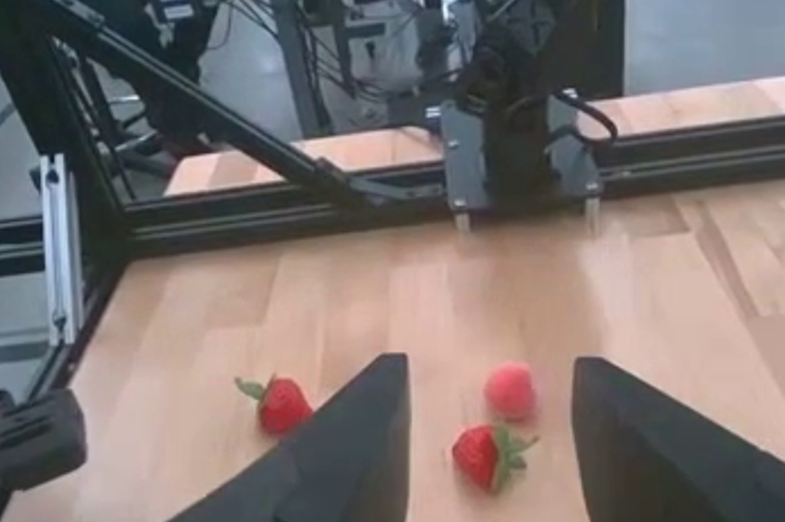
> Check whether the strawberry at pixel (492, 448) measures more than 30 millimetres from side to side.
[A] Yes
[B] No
A
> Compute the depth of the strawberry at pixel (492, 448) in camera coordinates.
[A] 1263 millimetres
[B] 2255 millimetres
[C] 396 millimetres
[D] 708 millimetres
C
